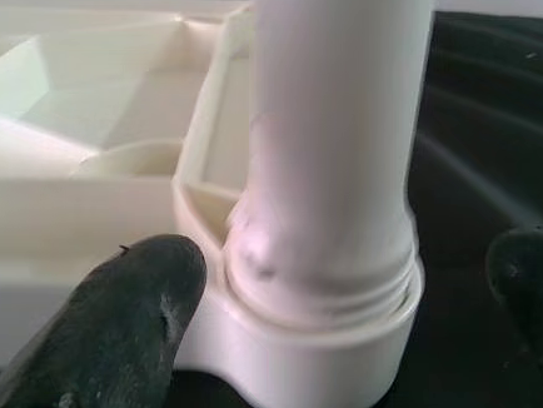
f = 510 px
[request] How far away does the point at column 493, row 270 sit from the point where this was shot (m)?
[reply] That's 0.092 m.
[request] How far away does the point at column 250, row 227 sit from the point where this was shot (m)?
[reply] That's 0.116 m.
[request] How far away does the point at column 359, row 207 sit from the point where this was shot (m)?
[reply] That's 0.106 m.
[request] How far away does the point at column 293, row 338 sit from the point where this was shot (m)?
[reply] That's 0.121 m.
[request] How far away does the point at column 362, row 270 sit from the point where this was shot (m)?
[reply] That's 0.113 m.
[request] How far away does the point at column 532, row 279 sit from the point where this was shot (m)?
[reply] That's 0.080 m.
